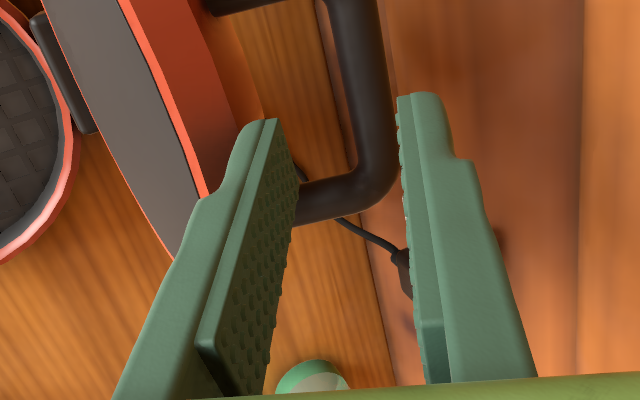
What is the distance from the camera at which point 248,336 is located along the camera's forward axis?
8.7 centimetres

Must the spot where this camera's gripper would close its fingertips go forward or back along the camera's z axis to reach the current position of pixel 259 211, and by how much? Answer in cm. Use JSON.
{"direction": "back", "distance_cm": 4.0}

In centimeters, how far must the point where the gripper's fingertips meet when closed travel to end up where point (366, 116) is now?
0.9

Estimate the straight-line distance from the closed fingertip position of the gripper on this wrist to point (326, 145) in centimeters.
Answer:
29.5

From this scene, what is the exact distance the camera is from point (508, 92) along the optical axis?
9.56 inches

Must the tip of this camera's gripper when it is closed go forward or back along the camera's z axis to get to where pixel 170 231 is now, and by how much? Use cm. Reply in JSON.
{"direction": "forward", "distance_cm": 8.3}

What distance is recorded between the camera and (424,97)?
4.68 inches

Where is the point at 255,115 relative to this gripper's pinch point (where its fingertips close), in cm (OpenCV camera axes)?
(-2.7, -0.2, 0.6)

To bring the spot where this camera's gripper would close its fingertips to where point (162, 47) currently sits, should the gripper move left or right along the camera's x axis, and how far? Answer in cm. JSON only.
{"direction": "left", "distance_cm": 4.5}

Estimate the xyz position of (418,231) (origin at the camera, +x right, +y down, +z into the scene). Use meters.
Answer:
(0.016, 0.005, 0.084)

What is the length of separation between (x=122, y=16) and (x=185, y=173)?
4.5 centimetres

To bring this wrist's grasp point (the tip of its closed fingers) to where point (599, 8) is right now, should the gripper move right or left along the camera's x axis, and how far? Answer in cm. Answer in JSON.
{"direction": "right", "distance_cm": 9.5}

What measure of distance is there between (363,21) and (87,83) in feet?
0.531

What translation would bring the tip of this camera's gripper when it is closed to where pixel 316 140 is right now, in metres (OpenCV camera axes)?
(-0.010, -0.027, 0.288)

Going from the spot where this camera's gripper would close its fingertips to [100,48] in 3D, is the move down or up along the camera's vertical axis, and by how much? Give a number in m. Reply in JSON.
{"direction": "up", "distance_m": 0.029}

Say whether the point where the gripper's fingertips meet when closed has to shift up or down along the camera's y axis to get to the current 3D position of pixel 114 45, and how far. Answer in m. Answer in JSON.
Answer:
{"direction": "up", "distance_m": 0.023}

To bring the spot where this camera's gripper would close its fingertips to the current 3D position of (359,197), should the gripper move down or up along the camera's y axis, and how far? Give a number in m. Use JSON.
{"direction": "down", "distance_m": 0.022}

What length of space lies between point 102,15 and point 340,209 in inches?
3.60

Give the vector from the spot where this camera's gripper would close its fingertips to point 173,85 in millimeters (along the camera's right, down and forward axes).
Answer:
(-43, -5, -20)

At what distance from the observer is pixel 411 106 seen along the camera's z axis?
118mm
